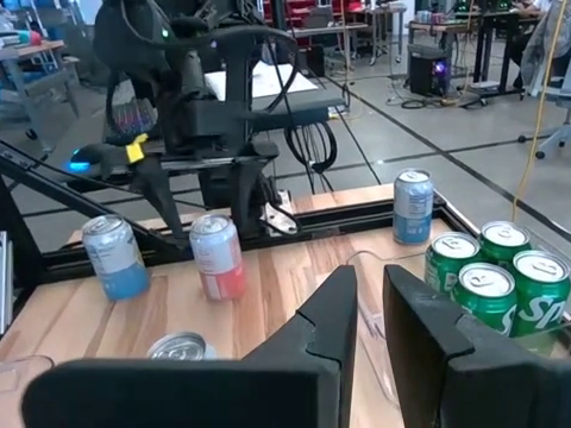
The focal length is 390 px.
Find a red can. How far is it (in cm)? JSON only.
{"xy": [214, 243], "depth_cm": 52.9}
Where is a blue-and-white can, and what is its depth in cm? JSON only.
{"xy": [108, 241], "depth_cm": 53.9}
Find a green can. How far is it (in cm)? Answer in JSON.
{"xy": [484, 295], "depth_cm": 37.9}
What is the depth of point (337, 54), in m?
6.458
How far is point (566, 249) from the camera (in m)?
2.178
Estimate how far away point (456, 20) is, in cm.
482.1
